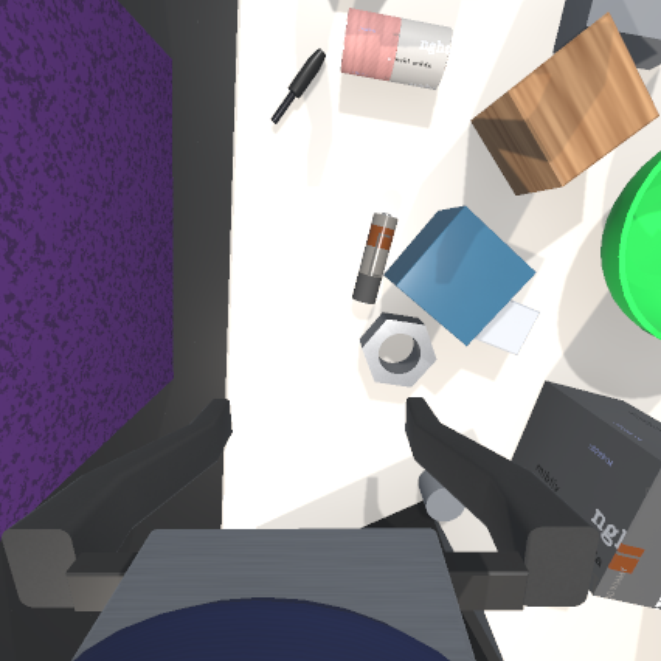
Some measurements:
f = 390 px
Input: Is the nut at (410, 363) or is the box at (644, 498) the farther one from the camera?
Output: The nut.
Input: Is the block at (509, 328) or is point (576, 636) the farther one from the camera?
Output: Point (576, 636).
Input: Is the cylinder at (438, 498) or is point (469, 272) the farther one from the camera?
Output: The cylinder at (438, 498).
Input: Is the cube at (460, 272) or is the battery at (374, 258) the farther one from the camera?
Output: The battery.
Input: Is point (318, 461) or is point (571, 25) the farther one from the camera?
Output: Point (318, 461).
Input: Is the plug at (301, 83) or is point (200, 81) the farther one from the camera?
Output: Point (200, 81).
Input: I'd like to know the distance between point (318, 461) and the box at (644, 498).
Output: 0.176 m.
